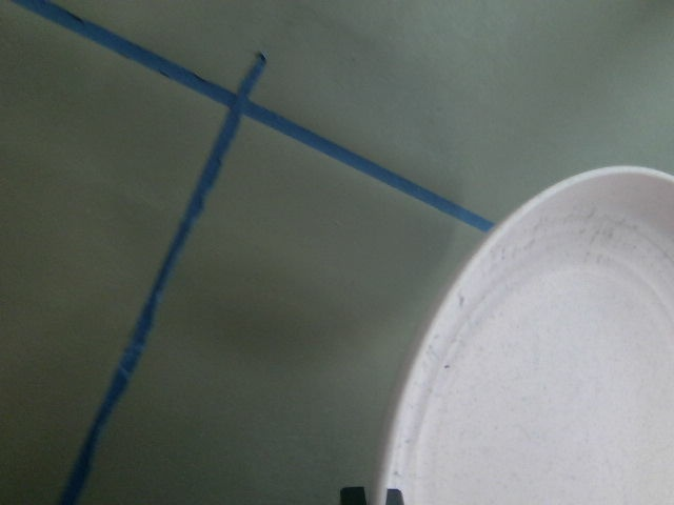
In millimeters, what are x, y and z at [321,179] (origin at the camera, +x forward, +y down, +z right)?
(324, -50, -10)

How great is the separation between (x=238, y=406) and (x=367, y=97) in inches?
8.70

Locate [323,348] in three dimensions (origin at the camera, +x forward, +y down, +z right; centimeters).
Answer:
(33.1, 6.3, -0.9)

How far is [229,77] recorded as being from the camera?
0.299 metres

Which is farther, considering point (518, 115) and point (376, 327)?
point (518, 115)

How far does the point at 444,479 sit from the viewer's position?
18.3 centimetres

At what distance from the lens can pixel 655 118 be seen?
441 millimetres

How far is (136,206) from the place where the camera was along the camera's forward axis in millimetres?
283

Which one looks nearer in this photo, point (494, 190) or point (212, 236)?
point (212, 236)

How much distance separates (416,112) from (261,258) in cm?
15.2

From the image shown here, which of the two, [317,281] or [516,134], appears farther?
[516,134]

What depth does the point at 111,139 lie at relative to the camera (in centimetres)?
27.6

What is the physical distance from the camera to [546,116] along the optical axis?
1.291ft

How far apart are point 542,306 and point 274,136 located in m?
0.189

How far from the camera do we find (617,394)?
0.227 metres

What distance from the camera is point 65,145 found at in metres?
0.268

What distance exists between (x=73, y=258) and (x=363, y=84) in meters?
0.211

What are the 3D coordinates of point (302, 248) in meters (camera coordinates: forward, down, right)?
(0.322, -0.004, -0.023)

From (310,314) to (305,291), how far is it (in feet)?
0.050

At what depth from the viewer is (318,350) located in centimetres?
33.0

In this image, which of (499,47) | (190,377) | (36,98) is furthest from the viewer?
(499,47)

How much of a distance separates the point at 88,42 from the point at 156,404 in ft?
0.690

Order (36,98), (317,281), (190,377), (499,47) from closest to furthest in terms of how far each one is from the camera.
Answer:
1. (36,98)
2. (190,377)
3. (317,281)
4. (499,47)
